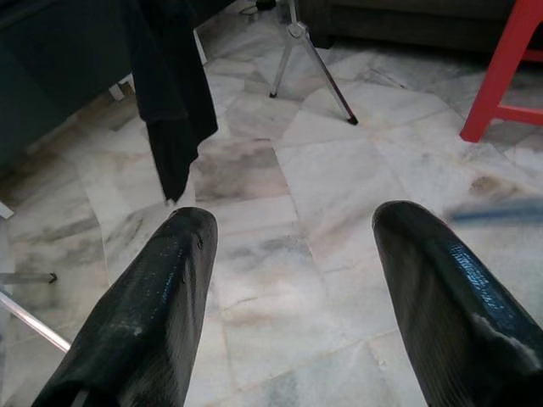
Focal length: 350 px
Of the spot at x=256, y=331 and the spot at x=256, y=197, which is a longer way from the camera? The spot at x=256, y=197.
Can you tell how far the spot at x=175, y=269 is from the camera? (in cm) ~6.6 cm.
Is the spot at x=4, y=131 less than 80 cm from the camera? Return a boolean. False
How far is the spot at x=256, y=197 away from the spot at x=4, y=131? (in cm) ~82.1 cm.
